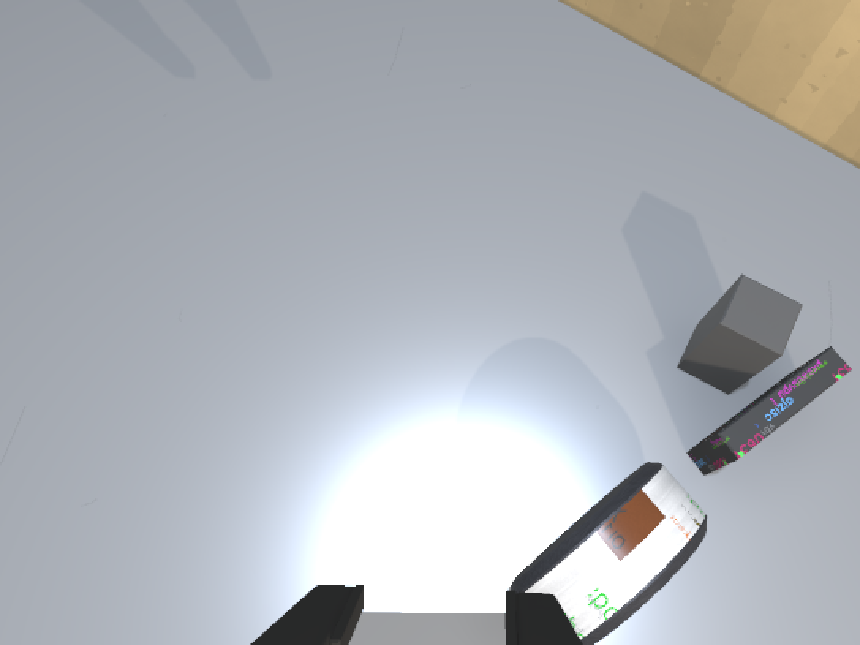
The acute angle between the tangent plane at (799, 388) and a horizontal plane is 0°.
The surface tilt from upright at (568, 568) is 60°.
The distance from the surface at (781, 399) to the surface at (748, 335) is 4 cm.
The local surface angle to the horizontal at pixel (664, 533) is 20°.
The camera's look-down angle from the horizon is 70°.
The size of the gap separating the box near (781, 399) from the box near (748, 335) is 1 cm.
